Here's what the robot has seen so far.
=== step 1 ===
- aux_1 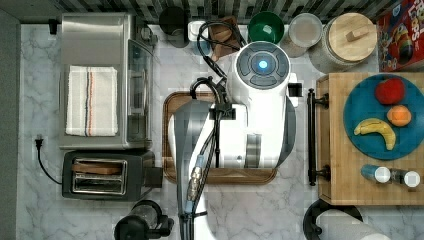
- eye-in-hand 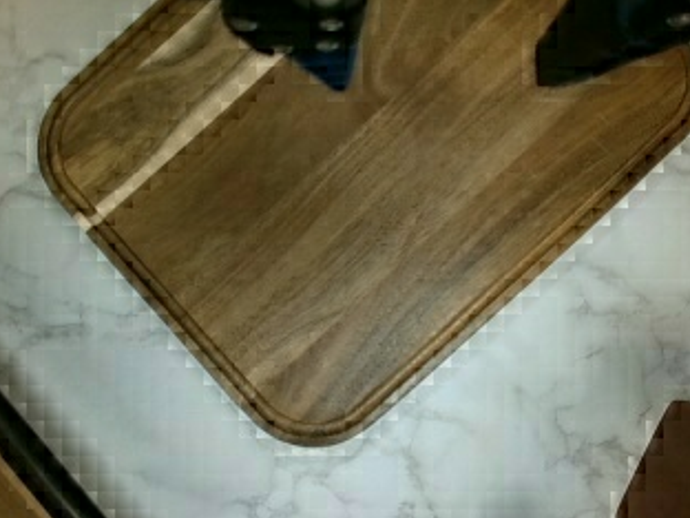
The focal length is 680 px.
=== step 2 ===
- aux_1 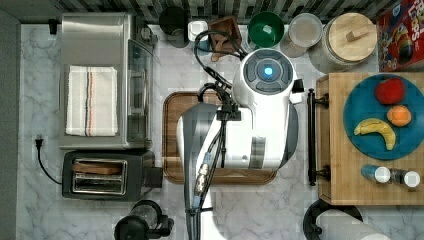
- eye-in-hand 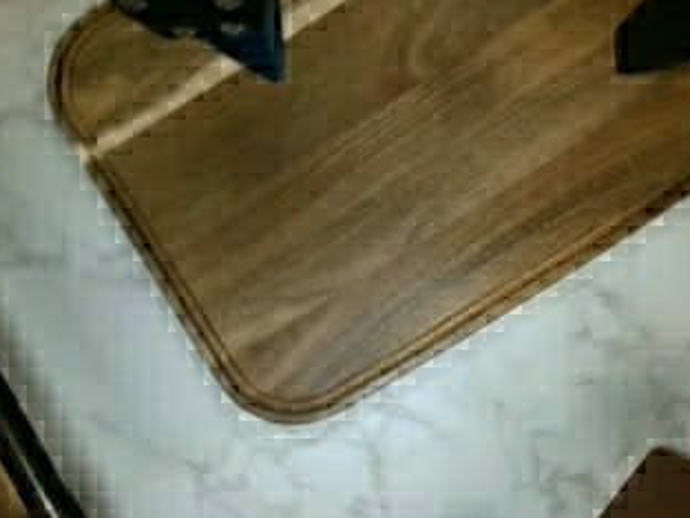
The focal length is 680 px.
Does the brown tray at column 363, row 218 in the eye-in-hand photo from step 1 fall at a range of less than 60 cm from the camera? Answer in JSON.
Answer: {"value": true}
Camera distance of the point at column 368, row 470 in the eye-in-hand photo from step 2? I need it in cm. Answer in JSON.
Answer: {"value_cm": 43.0}
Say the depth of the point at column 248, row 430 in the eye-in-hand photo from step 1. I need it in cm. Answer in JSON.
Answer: {"value_cm": 45.6}
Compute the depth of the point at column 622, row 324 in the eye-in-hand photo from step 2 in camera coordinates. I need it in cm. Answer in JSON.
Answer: {"value_cm": 44.2}
